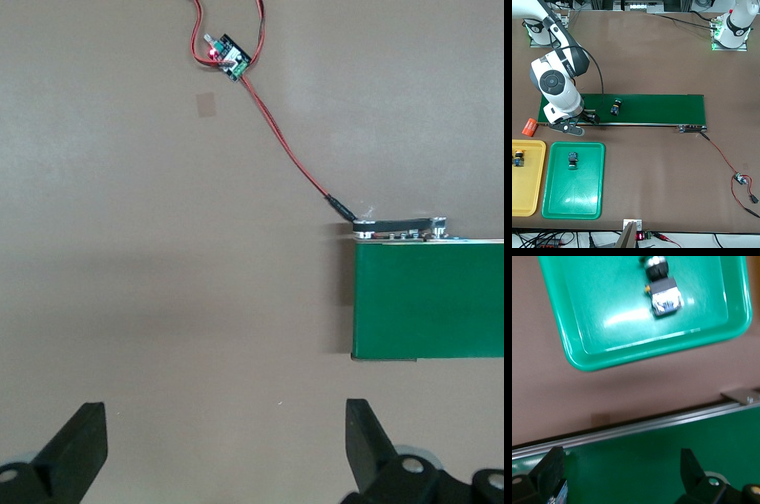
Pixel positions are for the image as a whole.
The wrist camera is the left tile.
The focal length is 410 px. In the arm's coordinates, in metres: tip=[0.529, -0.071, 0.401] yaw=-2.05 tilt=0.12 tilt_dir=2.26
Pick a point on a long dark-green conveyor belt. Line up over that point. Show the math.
Long dark-green conveyor belt: at (471, 299)
Where the gripper would land: (260, 244)
Offset right in the picture ~ 0.263 m
Offset up in the picture ~ -0.063 m
Picture right, in the arm's axes = (cos(yaw), sin(yaw)) = (cos(-2.05), sin(-2.05)) = (-0.461, -0.887)
Picture up, in the arm's axes = (-sin(yaw), cos(yaw)) = (0.887, -0.461)
Move = offset right * picture right + offset up * picture up = 0.263 * (-0.461, -0.887) + (-0.063) * (0.887, -0.461) = (-0.177, -0.204) m
Goal = tip + move = (0.529, -0.071) + (-0.177, -0.204) = (0.352, -0.275) m
Length of the move = sqrt((-0.177)**2 + (-0.204)**2) = 0.270 m
Lined up to begin with (within 0.02 m)? 0.270 >= 0.02, so no
